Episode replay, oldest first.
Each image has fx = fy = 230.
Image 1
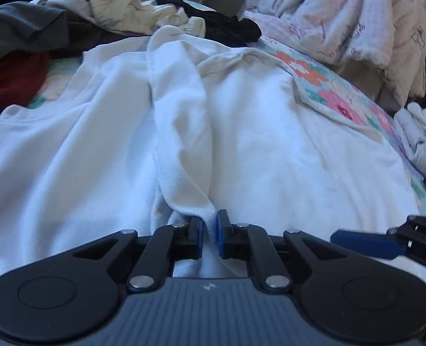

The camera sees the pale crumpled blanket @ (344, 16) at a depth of 590 mm.
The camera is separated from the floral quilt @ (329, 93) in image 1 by 491 mm.
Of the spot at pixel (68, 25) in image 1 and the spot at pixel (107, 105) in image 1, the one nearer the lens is the spot at pixel (107, 105) in image 1.
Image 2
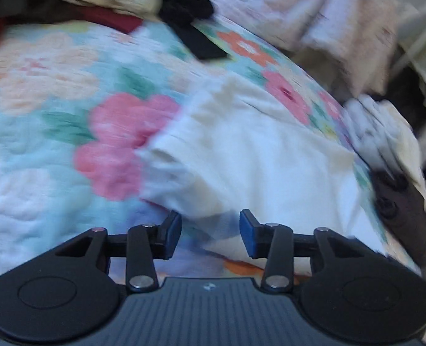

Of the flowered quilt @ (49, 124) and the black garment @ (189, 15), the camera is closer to the flowered quilt.
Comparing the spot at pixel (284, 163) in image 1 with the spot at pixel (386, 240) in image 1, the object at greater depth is the spot at pixel (284, 163) in image 1.
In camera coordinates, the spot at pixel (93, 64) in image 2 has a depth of 239 mm.
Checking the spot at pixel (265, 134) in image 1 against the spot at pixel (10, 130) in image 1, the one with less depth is the spot at pixel (10, 130) in image 1.
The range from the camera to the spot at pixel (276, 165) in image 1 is 250 mm.
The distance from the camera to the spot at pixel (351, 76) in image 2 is 778 mm.
